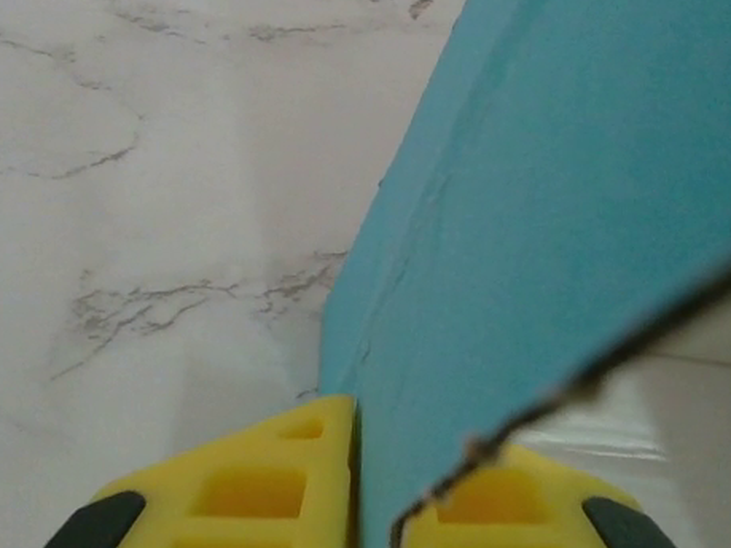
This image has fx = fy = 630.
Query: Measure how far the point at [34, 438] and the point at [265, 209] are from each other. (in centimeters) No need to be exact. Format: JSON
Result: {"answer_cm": 7}
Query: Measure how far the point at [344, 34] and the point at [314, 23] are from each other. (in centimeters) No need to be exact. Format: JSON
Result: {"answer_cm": 1}
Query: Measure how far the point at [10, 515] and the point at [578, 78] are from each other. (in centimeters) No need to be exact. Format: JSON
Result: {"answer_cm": 11}
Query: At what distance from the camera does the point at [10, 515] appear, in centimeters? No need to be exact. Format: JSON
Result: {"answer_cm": 10}
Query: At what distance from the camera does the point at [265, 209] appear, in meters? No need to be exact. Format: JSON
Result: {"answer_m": 0.15}
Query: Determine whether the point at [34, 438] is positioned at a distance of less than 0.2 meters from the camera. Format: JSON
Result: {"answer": true}
